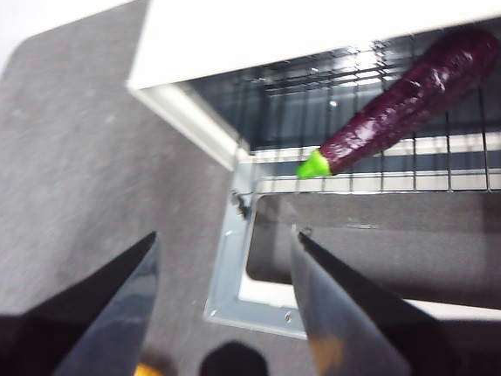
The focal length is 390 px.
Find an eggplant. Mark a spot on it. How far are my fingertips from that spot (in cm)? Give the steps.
Where the fingertips would meet: at (228, 241), depth ≈ 13.4 cm
Eggplant: at (453, 67), depth ≈ 27.0 cm
Ahead = object depth − fingertip depth = 27.0 − 13.4 = 13.6 cm
Right of the fingertips ≈ 15.4 cm
Down from the fingertips ≈ -9.2 cm
Straight-line distance = √(ahead² + right² + down²) = √(13.6² + 15.4² + (-9.2)²) = 22.5 cm
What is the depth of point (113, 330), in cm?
8.7
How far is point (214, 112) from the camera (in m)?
0.357
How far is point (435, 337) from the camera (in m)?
0.059
